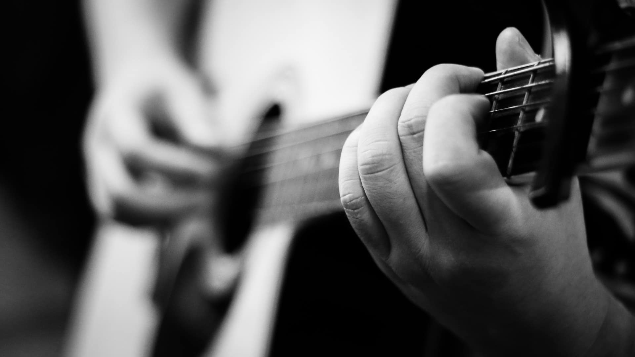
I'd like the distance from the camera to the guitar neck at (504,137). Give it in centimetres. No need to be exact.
55
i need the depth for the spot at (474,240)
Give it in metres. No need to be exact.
0.58
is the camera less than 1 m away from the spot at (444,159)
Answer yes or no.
yes
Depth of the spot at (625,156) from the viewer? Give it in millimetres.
481
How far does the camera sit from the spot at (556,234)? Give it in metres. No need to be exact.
0.59
